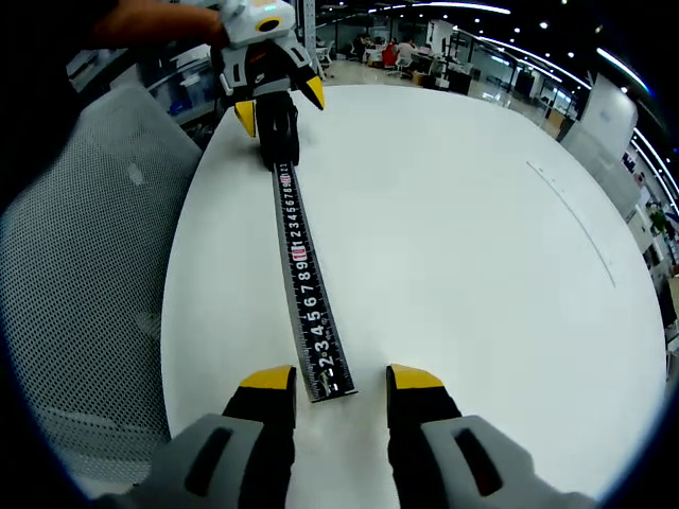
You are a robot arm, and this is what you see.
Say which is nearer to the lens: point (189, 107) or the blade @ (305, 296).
The blade @ (305, 296).
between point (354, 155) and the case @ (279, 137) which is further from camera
Point (354, 155).
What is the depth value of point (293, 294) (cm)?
14.6 centimeters.
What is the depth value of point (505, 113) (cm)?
51.7 centimeters.
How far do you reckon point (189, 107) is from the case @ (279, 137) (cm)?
114.7 centimeters.
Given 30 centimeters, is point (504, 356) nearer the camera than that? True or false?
True.
